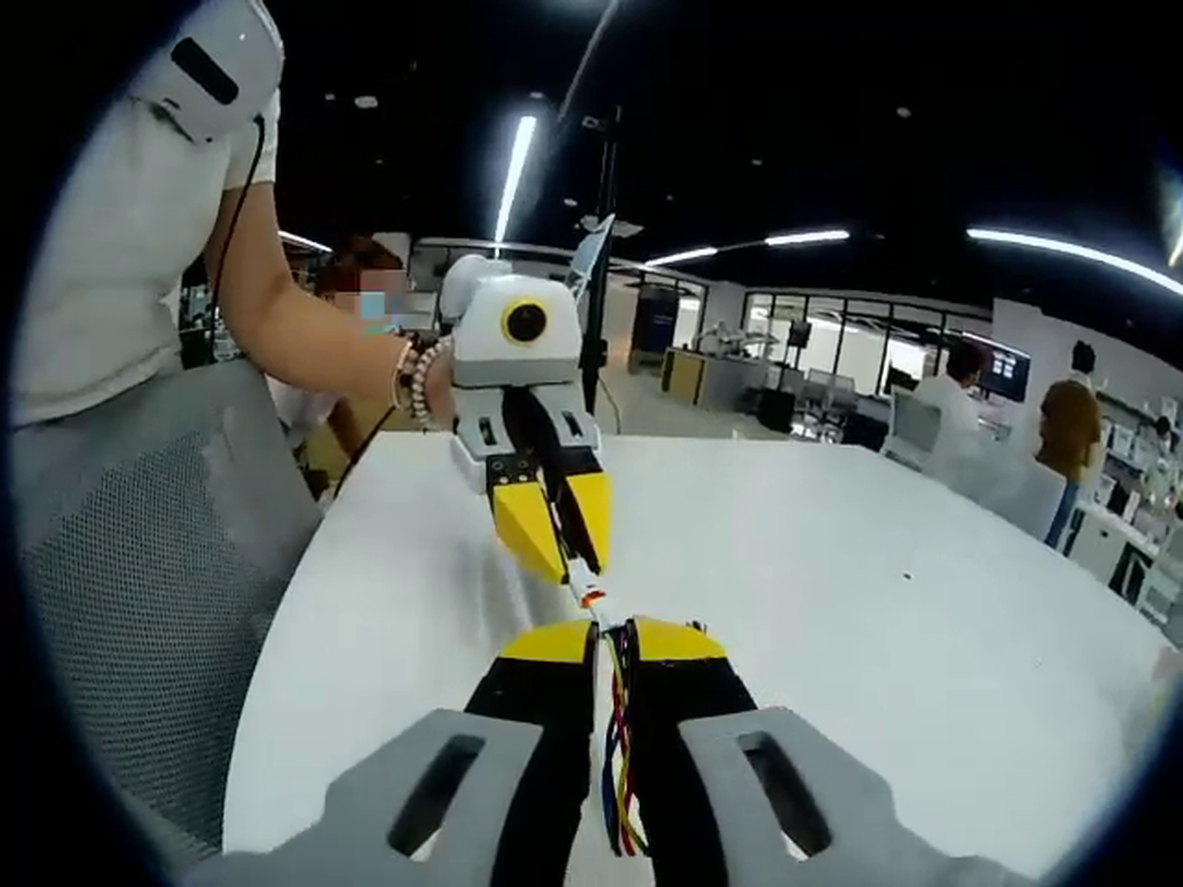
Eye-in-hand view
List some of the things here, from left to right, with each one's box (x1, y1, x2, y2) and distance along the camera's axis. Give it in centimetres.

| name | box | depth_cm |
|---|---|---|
| beaded bracelet | [410, 340, 449, 429] | 26.8 |
| black monitor | [786, 320, 811, 349] | 431.0 |
| gray mesh chair | [797, 370, 834, 440] | 480.6 |
| white office chair | [882, 390, 943, 473] | 166.5 |

